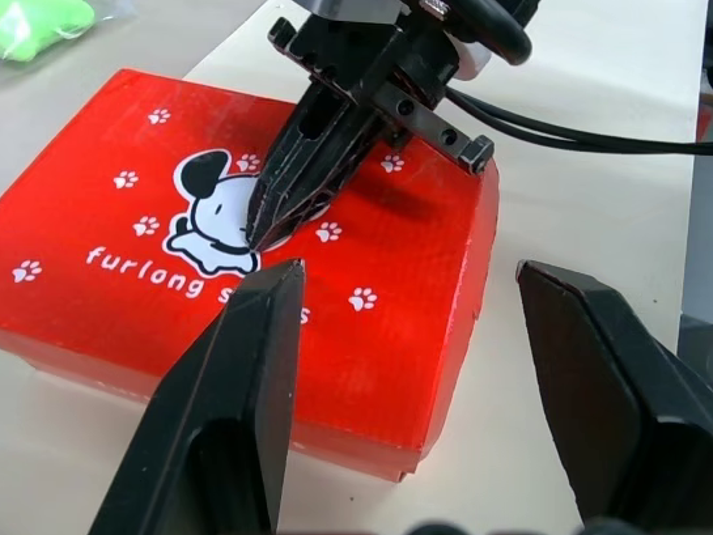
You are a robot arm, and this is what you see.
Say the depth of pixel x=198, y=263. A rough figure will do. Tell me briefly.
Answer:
Close to 20 centimeters.
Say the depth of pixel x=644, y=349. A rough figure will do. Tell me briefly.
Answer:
Close to 7 centimeters.
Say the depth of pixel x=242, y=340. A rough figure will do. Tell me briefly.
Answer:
Close to 7 centimeters.
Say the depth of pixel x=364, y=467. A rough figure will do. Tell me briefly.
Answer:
Close to 22 centimeters.
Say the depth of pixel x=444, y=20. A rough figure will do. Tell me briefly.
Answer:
Close to 16 centimeters.
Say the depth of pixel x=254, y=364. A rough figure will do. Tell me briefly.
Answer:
Close to 7 centimeters.
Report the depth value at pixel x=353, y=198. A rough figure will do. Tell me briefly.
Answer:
Approximately 22 centimeters.
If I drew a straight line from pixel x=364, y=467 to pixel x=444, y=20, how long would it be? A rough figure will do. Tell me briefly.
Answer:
About 17 centimeters, straight-line.
